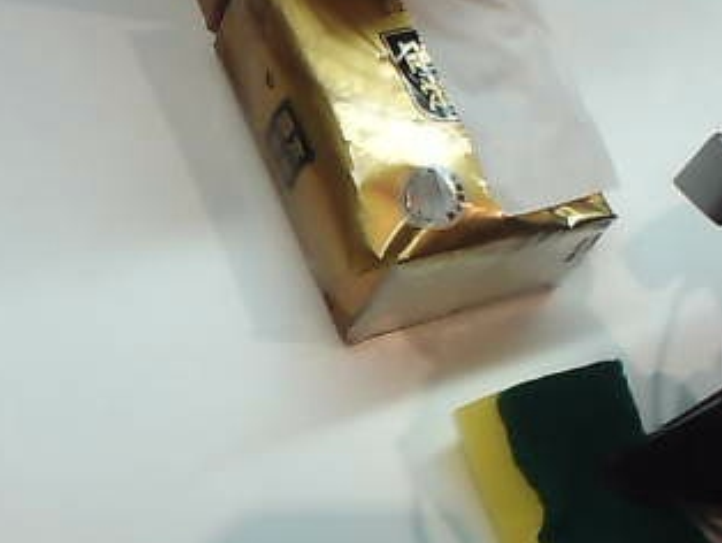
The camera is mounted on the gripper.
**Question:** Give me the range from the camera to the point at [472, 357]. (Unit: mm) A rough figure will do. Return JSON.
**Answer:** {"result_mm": 397}

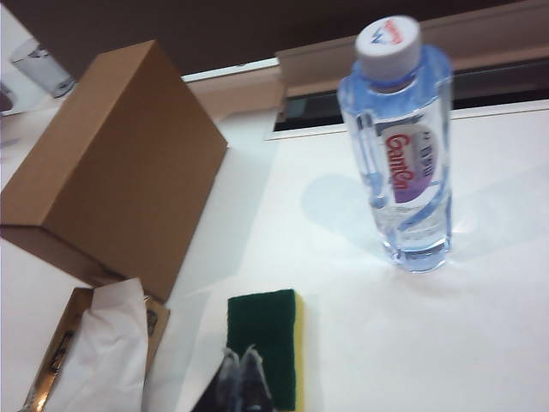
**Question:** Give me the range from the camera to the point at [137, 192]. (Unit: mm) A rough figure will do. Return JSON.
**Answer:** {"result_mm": 402}

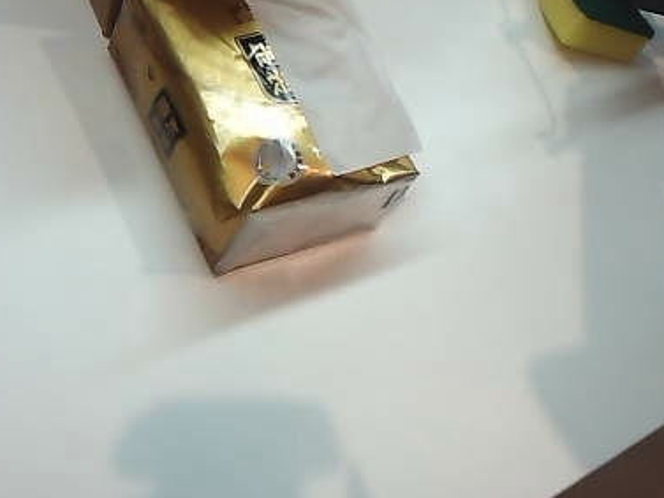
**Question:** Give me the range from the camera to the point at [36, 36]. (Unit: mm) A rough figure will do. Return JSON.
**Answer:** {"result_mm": 408}

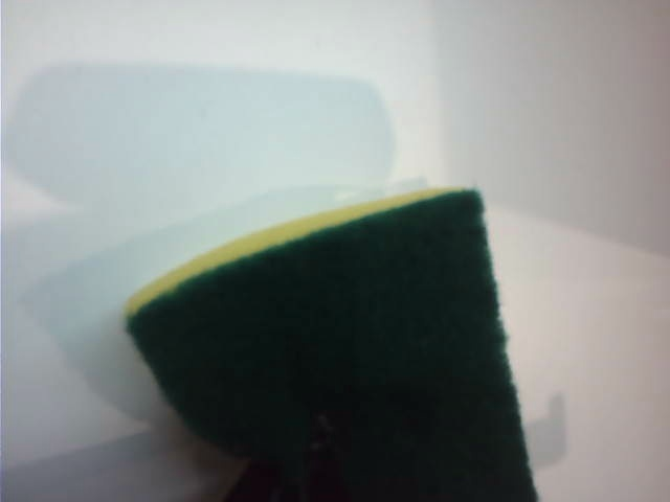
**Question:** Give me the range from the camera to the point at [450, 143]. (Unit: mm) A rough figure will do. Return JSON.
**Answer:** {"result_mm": 128}

